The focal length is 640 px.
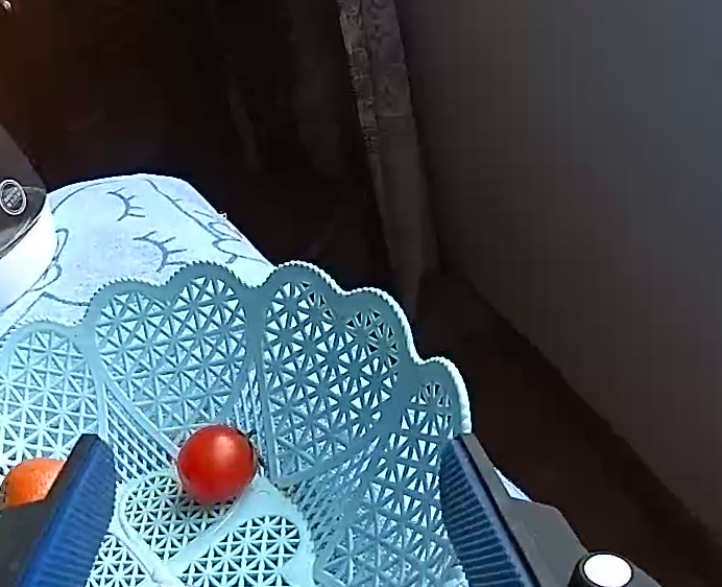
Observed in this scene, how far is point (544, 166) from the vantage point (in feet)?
2.764

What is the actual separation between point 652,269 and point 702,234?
110 millimetres

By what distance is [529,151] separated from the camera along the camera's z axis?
86.3 cm

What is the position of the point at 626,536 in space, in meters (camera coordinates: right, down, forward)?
(0.387, 0.340, 0.813)

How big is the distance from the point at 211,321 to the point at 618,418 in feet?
2.572

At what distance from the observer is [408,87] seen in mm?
1089

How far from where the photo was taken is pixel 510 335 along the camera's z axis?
118.4cm

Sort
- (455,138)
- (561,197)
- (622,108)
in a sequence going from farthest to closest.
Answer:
(455,138) → (561,197) → (622,108)

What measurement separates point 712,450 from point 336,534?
658 millimetres

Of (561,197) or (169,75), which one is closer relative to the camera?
(561,197)

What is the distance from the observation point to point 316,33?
109.4cm

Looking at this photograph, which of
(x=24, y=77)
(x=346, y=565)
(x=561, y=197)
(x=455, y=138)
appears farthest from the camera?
(x=24, y=77)

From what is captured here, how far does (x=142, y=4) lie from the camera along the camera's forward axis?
1.676 metres

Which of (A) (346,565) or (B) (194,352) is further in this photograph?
(B) (194,352)

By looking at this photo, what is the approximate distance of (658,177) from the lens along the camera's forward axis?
63.0cm

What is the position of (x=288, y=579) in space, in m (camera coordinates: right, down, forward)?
(-0.021, 0.089, 0.186)

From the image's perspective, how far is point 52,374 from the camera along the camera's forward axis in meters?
0.240

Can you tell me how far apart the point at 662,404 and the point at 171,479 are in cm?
70.4

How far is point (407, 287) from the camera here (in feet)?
4.214

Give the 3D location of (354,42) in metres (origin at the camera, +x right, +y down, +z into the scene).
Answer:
(-0.003, -0.421, 1.023)

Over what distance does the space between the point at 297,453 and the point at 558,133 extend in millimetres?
674

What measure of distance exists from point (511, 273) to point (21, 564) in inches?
40.21

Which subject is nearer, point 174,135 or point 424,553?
point 424,553
